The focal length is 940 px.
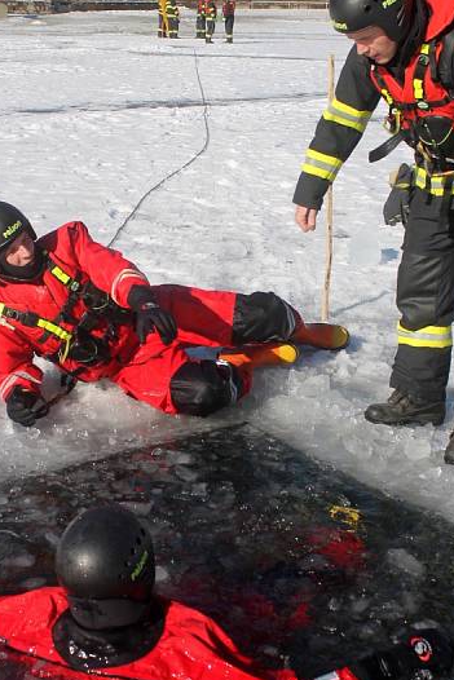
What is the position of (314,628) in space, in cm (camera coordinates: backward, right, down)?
(-296, 28, 90)

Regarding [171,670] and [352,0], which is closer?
[171,670]

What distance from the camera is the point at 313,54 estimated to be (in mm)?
21547

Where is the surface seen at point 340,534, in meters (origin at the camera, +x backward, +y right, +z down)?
(-3.48, 0.42, 0.72)

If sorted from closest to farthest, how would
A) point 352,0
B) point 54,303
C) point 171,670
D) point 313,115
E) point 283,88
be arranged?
1. point 171,670
2. point 352,0
3. point 54,303
4. point 313,115
5. point 283,88

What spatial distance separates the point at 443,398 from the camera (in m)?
4.30

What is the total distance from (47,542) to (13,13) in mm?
33069

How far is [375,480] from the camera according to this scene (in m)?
3.91

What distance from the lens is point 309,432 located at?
14.2 ft

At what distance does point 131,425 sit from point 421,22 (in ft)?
7.19

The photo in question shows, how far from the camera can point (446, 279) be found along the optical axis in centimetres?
405

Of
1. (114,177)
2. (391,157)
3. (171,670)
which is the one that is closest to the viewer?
(171,670)

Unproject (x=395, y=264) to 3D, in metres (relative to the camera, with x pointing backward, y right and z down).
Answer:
(-6.78, 1.21, -0.54)

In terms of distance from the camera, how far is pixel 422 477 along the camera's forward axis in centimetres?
392

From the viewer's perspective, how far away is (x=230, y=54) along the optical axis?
21606 mm

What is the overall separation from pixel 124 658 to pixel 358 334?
3.08 meters

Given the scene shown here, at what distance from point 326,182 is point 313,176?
0.24 feet

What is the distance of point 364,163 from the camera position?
10.5 meters

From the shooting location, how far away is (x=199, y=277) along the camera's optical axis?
20.6 ft

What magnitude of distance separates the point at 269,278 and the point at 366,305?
0.75 metres

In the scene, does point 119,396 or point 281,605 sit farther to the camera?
point 119,396

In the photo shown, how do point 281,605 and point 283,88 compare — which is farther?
point 283,88

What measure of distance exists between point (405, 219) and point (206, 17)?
22782 mm
